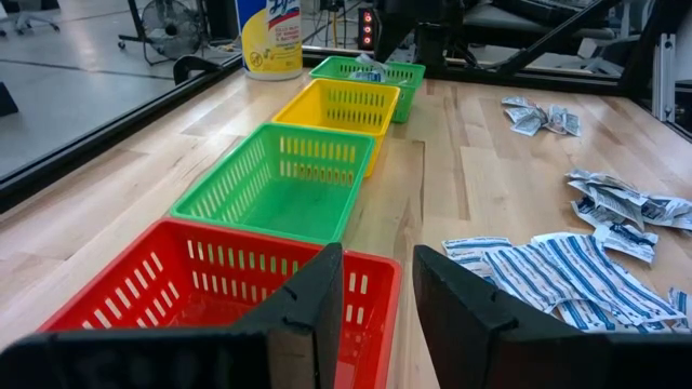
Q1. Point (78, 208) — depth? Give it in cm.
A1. 34.2 cm.

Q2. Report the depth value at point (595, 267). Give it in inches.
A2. 10.9 in.

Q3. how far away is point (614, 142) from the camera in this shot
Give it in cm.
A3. 49.4 cm.

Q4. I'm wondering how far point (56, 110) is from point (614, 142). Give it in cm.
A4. 273.1 cm.

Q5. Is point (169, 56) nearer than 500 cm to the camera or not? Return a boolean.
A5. True

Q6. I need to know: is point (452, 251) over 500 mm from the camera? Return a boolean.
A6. False

